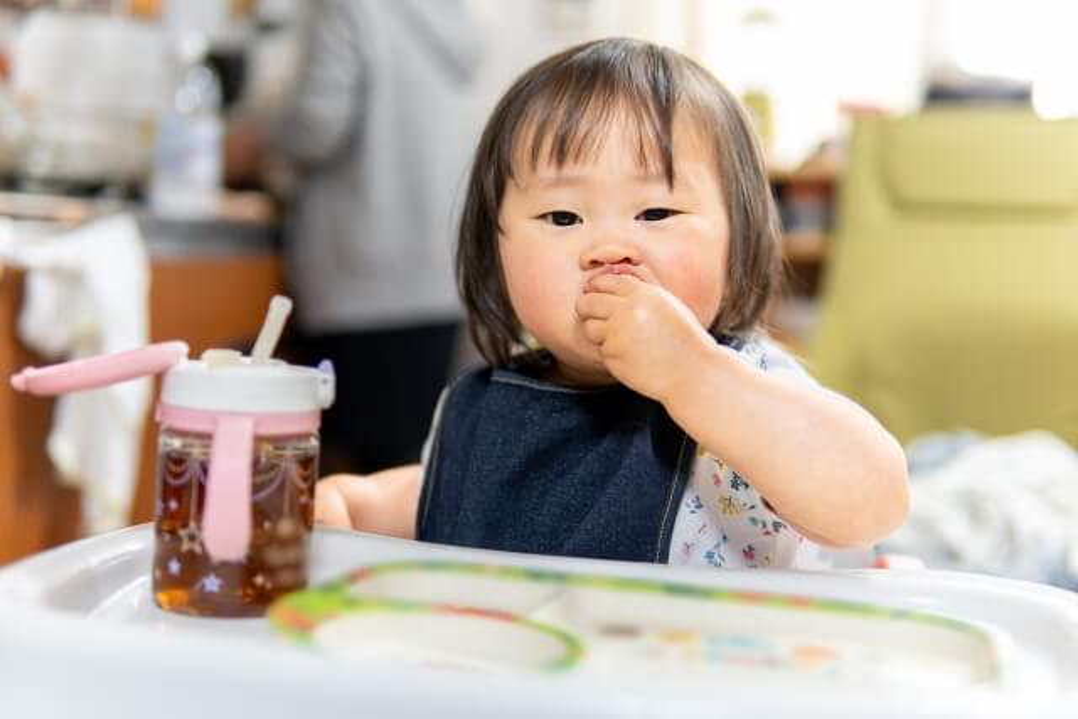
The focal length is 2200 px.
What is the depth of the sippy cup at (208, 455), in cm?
87.6
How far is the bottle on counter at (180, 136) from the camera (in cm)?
261.6
